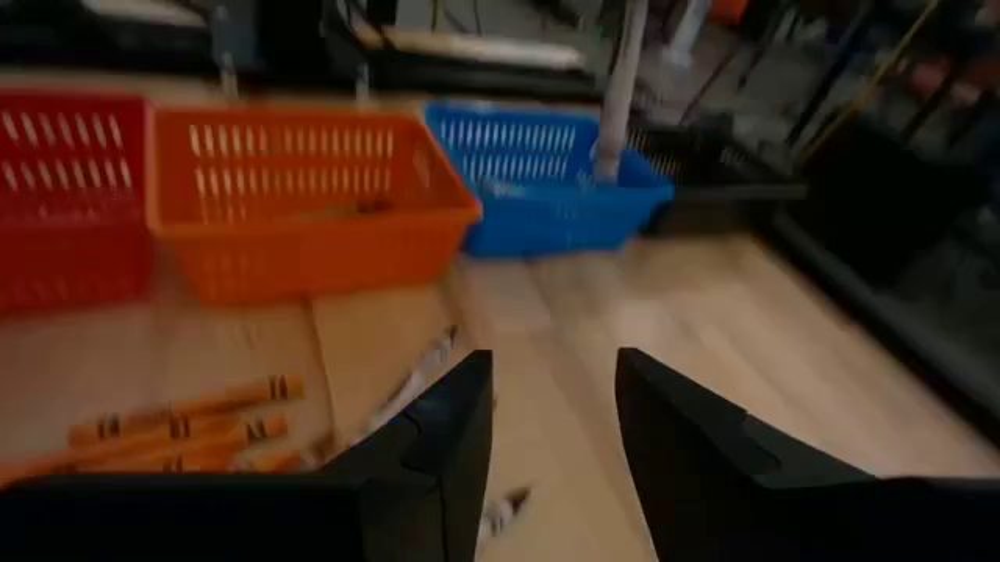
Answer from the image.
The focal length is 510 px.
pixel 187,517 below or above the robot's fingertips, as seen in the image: below
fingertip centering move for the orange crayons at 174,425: 14 centimeters left, then 7 centimeters down
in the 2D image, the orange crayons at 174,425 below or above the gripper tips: below
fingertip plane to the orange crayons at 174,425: 7 centimeters
